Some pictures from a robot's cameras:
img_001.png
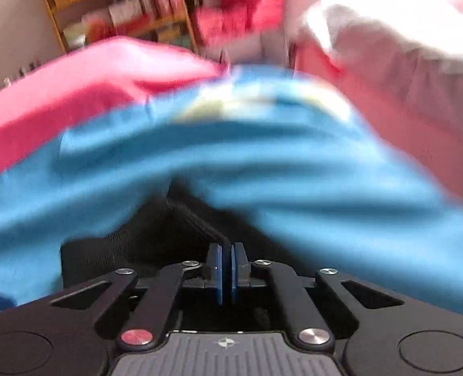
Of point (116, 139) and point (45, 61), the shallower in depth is point (116, 139).
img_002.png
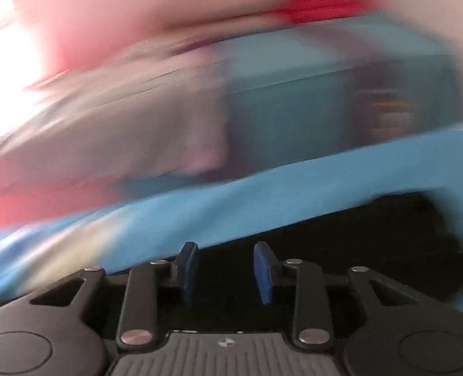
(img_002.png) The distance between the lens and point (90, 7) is 0.995 m.
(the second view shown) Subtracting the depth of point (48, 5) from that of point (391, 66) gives -0.348 m.
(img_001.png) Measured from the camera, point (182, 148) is 0.329 m away.
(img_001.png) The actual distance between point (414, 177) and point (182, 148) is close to 0.243 m.
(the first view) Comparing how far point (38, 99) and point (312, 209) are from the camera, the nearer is point (312, 209).
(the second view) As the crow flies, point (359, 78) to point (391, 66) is 0.095 m.
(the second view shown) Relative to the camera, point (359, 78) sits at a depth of 0.640 m.
